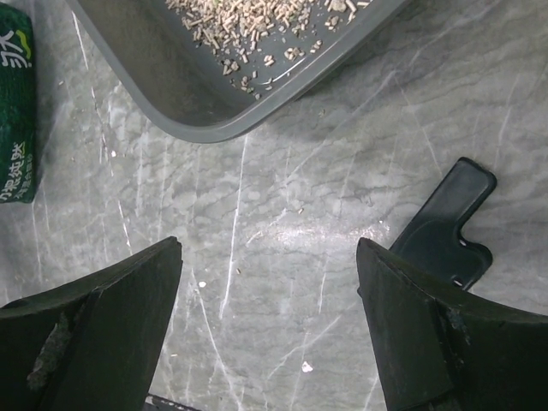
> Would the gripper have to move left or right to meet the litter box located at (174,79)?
left
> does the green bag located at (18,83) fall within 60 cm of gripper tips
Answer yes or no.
yes
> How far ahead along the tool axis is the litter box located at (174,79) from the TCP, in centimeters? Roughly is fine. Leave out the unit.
11
